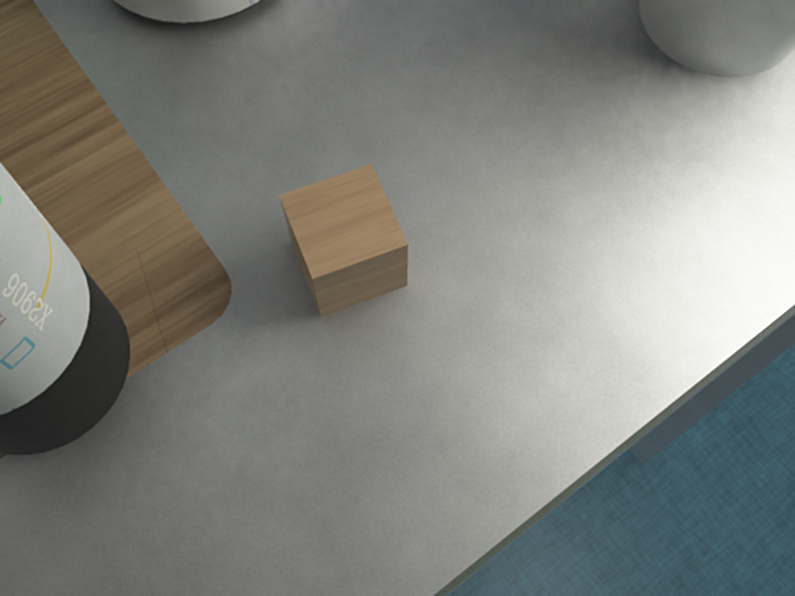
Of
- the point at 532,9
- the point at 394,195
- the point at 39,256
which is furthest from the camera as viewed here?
the point at 532,9

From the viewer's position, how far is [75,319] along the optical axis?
22.9cm

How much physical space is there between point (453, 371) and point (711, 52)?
0.491 ft

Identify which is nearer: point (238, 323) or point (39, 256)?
point (39, 256)

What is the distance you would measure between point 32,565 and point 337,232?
13.3 centimetres

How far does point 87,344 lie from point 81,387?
1.5cm

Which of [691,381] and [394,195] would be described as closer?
[691,381]

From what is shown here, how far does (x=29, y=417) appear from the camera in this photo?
0.776 feet

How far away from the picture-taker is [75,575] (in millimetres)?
249

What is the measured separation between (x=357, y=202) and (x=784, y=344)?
0.58 m

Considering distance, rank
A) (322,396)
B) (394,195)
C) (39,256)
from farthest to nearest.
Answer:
(394,195), (322,396), (39,256)

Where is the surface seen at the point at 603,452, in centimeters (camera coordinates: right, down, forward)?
(6.4, 4.8, 26.4)

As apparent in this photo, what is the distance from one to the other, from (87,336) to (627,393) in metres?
0.16

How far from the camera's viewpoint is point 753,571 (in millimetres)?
1107

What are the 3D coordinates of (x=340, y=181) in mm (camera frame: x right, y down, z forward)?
(-18, -36, 266)

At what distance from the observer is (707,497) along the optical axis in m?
1.14

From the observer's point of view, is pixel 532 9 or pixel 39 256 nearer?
pixel 39 256

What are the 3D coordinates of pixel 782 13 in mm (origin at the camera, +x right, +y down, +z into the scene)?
(125, -93, 278)

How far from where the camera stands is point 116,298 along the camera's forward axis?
284mm

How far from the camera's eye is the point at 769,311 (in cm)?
28.2

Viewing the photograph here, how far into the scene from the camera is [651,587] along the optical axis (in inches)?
43.28

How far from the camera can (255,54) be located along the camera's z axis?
0.32m

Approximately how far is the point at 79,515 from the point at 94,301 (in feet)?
0.21
